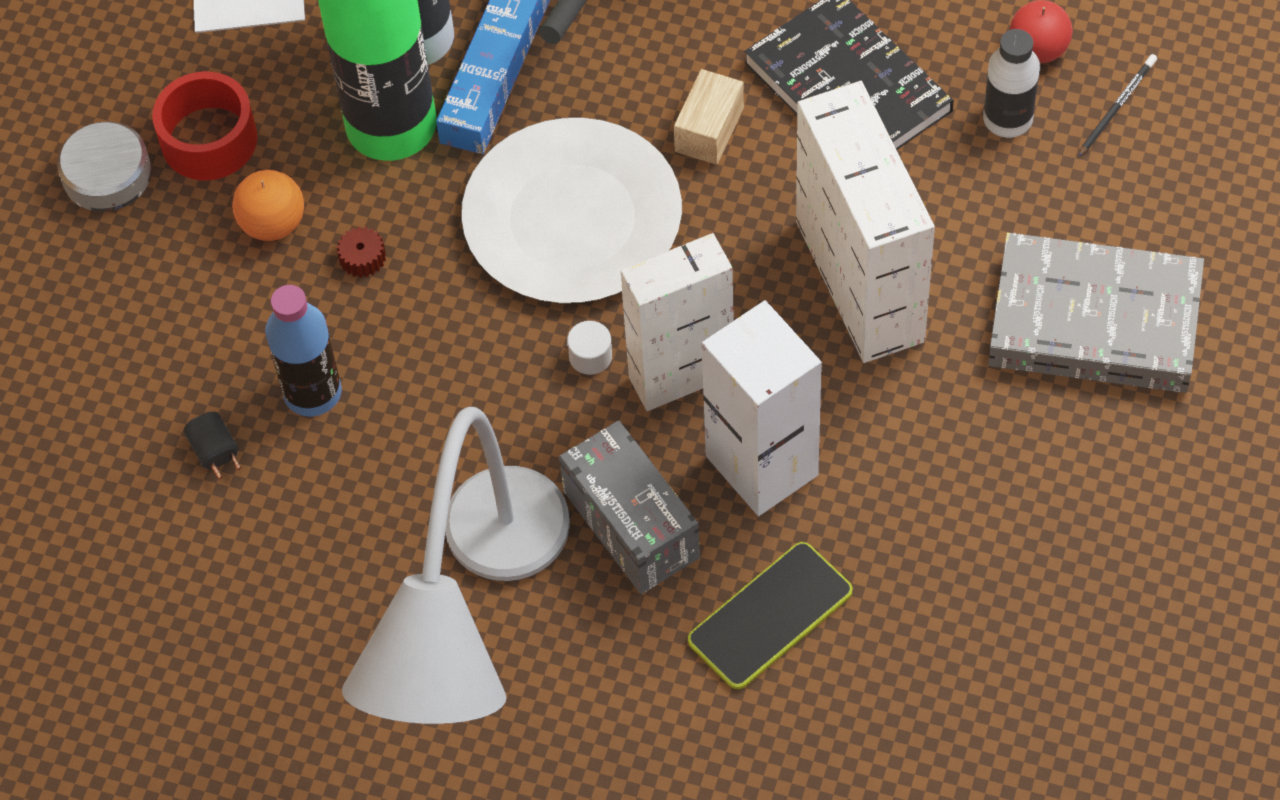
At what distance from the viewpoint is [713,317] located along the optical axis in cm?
268.4

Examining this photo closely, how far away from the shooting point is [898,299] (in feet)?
8.899

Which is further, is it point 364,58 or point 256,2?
point 256,2

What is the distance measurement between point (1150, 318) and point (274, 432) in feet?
2.619

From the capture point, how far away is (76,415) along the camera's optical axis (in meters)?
2.793

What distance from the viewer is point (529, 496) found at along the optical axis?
2714mm

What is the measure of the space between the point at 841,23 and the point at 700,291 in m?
0.440

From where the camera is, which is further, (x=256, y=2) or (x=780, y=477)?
(x=256, y=2)

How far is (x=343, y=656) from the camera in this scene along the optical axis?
8.739 ft

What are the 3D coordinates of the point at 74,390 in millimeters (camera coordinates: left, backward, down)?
(518, -2806, -9)

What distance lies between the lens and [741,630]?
265.3 centimetres

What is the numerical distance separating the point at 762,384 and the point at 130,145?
716 mm

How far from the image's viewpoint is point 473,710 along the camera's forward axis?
7.553 ft

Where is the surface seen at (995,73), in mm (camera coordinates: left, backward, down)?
(-329, -2836, -302)

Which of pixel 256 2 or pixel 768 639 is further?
pixel 256 2

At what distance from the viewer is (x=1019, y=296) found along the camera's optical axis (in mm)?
2778

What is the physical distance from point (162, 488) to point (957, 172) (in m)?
0.797

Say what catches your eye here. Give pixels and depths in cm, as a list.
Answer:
- plate (570,208): 288.0 cm
